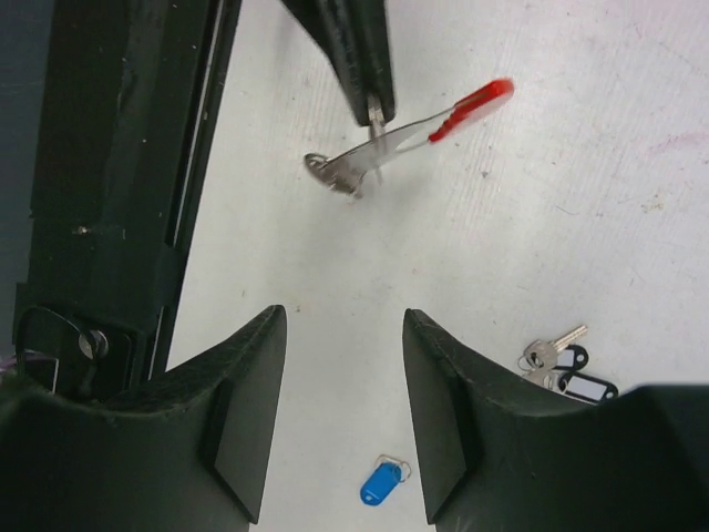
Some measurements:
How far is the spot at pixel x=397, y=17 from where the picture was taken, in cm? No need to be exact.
33cm or so.
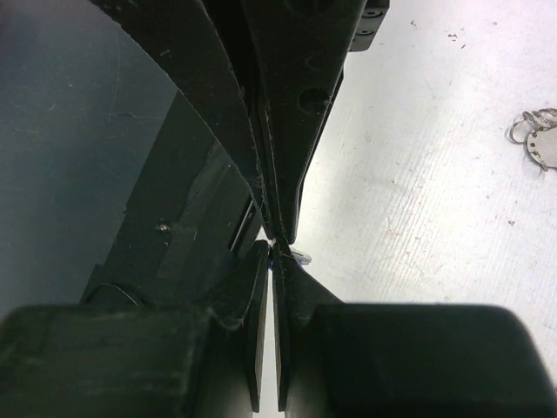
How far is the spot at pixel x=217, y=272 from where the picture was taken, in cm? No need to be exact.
37cm or so.
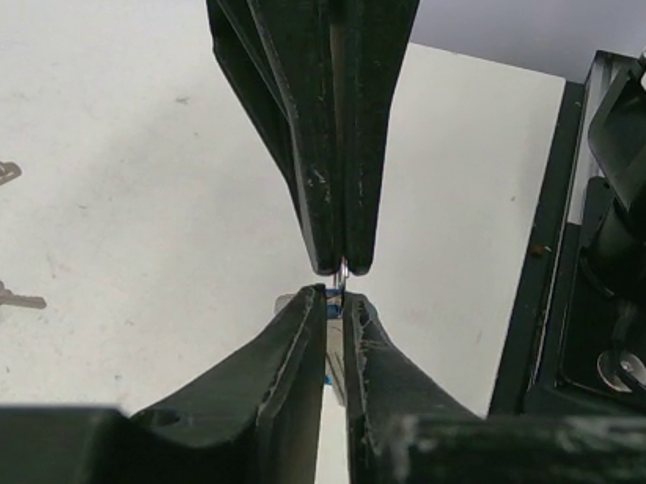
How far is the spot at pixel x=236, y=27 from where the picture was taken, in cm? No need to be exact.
15cm or so.
